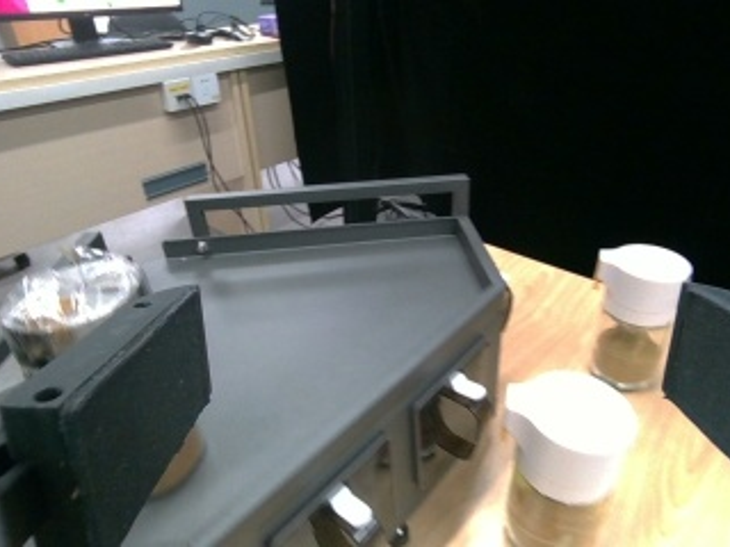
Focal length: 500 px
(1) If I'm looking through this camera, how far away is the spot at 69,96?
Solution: That's 49.8 inches.
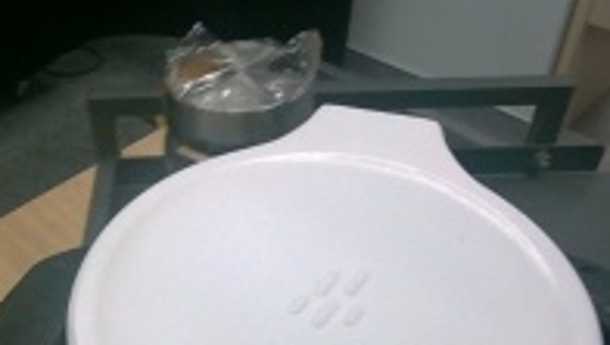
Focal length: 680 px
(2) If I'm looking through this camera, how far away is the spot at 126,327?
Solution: That's 2.7 inches.
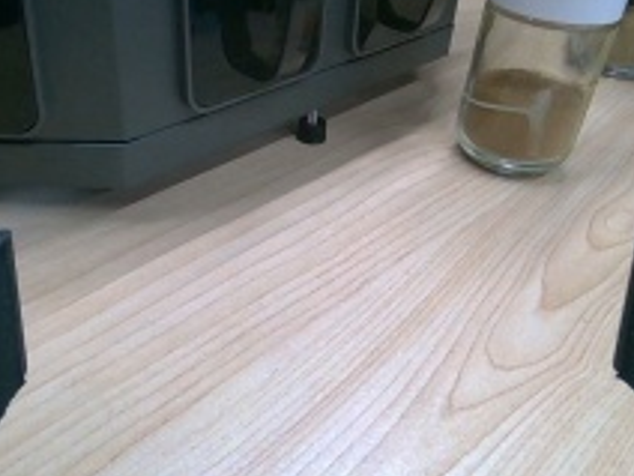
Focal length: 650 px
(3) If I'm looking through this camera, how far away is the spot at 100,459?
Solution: That's 7.4 inches.
